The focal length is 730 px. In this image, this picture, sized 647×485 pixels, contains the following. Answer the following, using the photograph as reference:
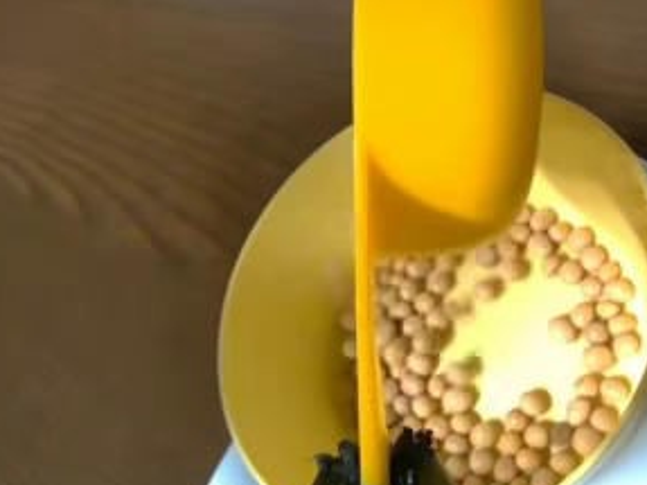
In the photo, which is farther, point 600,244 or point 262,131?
point 262,131

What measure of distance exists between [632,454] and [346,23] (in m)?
0.265

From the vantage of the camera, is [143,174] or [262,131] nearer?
[262,131]

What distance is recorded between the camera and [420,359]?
0.671 ft

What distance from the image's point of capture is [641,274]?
0.182 meters

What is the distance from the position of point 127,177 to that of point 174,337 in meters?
0.118

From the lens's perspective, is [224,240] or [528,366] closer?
[528,366]

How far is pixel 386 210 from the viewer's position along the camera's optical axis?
116 millimetres

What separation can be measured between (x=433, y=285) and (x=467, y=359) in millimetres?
26

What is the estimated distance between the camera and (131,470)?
1.031 ft

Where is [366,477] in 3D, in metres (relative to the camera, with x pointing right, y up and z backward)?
(0.005, -0.028, -0.087)

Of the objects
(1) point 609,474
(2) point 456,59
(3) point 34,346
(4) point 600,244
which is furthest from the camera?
(3) point 34,346

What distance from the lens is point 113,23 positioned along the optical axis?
505 mm

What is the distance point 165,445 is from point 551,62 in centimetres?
22.5

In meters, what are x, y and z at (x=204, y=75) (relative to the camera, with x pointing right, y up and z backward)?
(-0.067, 0.094, -0.420)

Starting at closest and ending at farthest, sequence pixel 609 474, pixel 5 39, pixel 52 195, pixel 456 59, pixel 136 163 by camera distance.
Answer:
pixel 456 59
pixel 609 474
pixel 136 163
pixel 52 195
pixel 5 39

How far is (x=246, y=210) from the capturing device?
1.147 feet

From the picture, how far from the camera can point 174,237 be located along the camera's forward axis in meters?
0.367

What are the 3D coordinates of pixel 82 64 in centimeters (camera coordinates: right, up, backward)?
(-16.1, 11.9, -50.1)

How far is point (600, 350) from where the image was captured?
0.183 m

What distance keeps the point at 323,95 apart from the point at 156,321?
13.4cm

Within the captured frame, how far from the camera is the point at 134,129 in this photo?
0.432 m

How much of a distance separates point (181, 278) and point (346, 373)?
149mm
